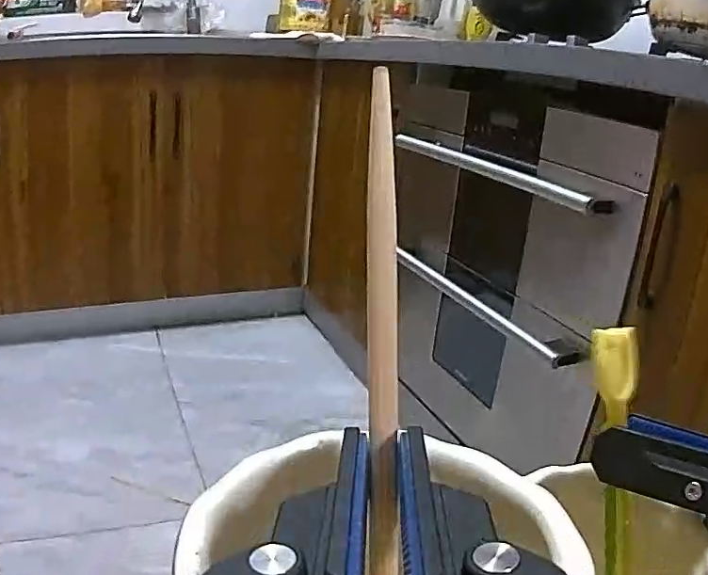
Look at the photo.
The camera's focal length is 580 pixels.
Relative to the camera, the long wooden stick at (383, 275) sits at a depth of 146 mm.
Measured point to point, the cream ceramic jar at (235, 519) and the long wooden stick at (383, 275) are 69 mm apart.
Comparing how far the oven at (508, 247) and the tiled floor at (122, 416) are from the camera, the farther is the tiled floor.
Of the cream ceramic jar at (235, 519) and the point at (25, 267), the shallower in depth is the cream ceramic jar at (235, 519).
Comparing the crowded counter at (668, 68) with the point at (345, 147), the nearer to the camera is the crowded counter at (668, 68).
